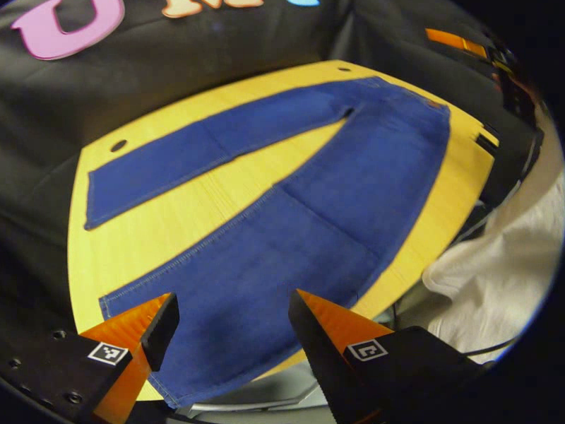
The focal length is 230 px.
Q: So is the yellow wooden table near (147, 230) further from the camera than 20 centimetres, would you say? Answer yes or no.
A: yes
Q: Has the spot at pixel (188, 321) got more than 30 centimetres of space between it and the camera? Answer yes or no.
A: no
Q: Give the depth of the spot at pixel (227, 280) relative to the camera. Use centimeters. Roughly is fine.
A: about 24 centimetres
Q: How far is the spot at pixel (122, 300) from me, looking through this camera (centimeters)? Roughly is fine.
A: about 21 centimetres
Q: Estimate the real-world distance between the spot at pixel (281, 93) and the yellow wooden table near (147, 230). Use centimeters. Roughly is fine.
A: about 52 centimetres
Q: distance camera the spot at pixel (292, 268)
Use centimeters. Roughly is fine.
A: about 25 centimetres
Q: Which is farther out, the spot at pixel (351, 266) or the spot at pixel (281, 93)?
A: the spot at pixel (281, 93)
